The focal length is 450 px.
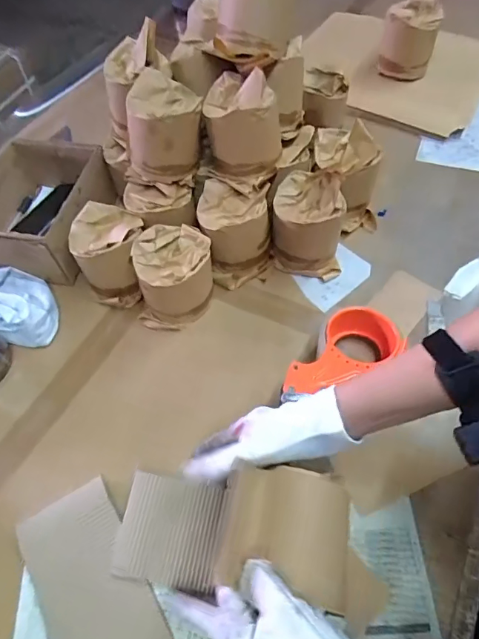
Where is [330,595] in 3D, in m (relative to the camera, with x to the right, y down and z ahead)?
(0.070, 0.212, 0.349)

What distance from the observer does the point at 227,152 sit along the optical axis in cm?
58.1

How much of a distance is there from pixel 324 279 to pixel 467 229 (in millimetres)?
231

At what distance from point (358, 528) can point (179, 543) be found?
6.93 inches

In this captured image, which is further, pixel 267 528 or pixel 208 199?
pixel 208 199

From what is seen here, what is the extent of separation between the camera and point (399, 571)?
1.384 ft

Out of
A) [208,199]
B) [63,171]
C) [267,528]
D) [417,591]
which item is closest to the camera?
[267,528]

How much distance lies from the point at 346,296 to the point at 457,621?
36.2cm

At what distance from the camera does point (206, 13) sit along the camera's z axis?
67.8 cm

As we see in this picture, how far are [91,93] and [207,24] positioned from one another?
41.7 centimetres

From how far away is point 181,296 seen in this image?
58.4cm

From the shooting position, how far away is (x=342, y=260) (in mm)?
645

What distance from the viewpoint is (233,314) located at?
59.7cm

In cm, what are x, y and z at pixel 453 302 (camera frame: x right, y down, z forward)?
(27.7, -2.2, 58.7)

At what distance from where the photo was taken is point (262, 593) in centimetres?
32.2

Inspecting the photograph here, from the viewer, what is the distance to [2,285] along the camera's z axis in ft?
2.175

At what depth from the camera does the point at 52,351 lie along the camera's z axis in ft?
2.087

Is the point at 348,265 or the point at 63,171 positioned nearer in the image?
the point at 348,265

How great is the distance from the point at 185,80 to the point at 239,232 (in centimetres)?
26.0

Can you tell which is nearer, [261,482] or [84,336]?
[261,482]

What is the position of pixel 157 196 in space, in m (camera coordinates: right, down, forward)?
(-0.112, -0.168, 0.620)

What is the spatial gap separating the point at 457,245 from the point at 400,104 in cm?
40.2

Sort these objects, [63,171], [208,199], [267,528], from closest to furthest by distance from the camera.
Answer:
[267,528] < [208,199] < [63,171]
